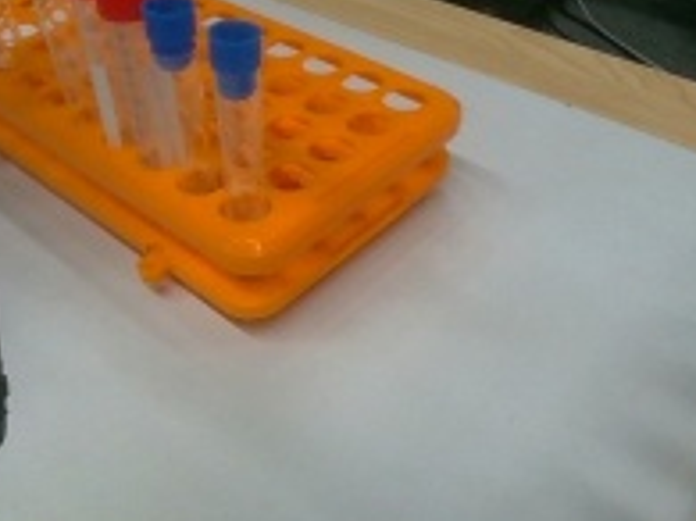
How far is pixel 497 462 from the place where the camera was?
248 millimetres

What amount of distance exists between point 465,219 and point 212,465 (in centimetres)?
15.2

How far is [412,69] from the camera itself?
1.387ft

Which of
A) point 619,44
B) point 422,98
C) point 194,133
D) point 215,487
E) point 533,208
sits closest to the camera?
point 215,487

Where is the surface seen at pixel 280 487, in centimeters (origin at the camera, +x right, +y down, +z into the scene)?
(-2.1, 7.0, 24.1)

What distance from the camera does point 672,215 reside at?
0.335m

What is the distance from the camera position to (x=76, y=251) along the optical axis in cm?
31.9

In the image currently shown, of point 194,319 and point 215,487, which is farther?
point 194,319

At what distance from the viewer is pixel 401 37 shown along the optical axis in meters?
0.492

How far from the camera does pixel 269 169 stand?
0.281 metres

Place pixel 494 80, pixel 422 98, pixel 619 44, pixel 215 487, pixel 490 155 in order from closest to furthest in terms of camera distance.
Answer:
pixel 215 487 → pixel 422 98 → pixel 490 155 → pixel 494 80 → pixel 619 44

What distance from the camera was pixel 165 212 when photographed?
27.1 cm

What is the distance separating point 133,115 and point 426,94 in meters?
0.119

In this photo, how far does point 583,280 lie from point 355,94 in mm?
116

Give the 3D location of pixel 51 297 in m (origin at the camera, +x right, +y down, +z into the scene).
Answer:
(-0.117, 0.015, 0.300)

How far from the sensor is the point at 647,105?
435 mm

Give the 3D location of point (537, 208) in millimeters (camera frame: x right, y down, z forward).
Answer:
(80, -22, 338)

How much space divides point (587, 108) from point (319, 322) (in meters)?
0.226

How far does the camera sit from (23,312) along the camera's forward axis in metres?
0.293

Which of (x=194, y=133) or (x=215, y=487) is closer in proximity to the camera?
(x=215, y=487)

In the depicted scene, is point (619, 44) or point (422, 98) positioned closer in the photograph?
point (422, 98)

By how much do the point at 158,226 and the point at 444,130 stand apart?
4.60 inches

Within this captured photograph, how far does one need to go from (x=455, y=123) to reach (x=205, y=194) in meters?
0.105
